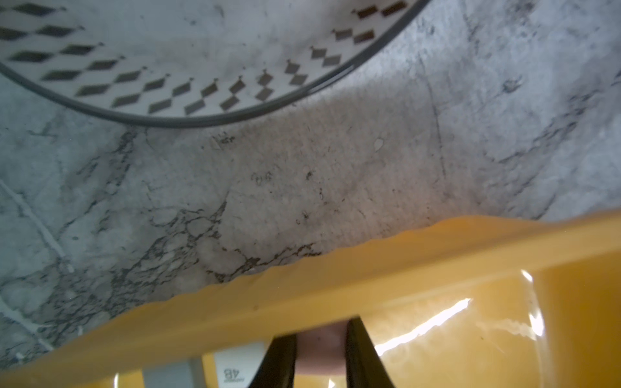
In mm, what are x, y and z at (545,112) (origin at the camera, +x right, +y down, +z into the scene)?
(96, -34, 92)

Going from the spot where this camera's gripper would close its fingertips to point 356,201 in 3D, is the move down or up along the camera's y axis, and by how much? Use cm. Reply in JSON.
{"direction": "up", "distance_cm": 4.9}

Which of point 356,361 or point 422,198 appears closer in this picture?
point 356,361

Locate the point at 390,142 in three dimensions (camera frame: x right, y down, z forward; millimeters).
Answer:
(32, -23, 96)

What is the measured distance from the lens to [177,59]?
0.296 ft

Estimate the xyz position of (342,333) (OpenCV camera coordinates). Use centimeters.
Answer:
(0.9, 4.8, 8.2)

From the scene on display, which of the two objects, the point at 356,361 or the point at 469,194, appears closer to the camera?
the point at 356,361

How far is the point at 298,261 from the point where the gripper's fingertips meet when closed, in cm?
2.5

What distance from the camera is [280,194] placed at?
102mm

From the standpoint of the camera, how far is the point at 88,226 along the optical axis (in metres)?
0.107

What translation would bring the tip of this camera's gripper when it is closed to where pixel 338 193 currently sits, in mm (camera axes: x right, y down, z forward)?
(10, -53, 5)

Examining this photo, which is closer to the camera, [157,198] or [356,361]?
[356,361]

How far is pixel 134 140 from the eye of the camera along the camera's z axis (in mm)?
102

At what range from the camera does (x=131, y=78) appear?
77 millimetres

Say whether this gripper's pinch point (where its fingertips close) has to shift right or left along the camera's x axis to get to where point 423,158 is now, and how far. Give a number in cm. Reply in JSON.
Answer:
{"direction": "right", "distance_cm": 4.7}

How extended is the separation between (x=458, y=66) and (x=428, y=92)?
15 millimetres

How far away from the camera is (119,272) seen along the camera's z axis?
10.9cm

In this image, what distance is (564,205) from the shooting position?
0.095 m

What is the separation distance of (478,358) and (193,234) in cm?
14.7

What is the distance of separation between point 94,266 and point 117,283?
0.046ft

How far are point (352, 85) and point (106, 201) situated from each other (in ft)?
0.420

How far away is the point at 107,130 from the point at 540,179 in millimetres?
198

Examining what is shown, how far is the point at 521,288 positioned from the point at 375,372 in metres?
0.088

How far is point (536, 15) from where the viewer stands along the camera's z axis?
88 mm

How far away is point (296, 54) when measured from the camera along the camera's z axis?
9.0 centimetres
